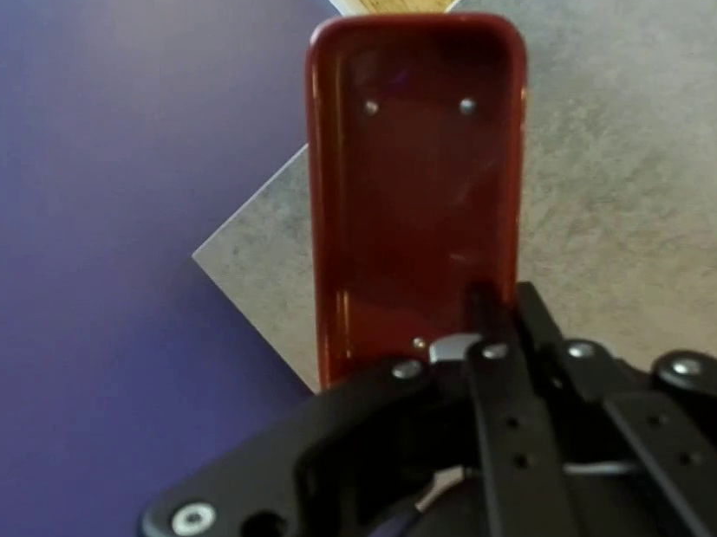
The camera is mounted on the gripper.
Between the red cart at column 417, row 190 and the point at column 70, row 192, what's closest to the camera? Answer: the red cart at column 417, row 190
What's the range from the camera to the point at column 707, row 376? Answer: 0.114m
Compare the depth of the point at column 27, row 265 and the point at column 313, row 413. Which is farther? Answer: the point at column 27, row 265
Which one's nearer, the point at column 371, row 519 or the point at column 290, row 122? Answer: the point at column 371, row 519
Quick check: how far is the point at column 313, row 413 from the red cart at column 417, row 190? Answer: 0.072m
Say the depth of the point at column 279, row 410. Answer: 0.311m
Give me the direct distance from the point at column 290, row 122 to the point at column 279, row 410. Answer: 0.139m
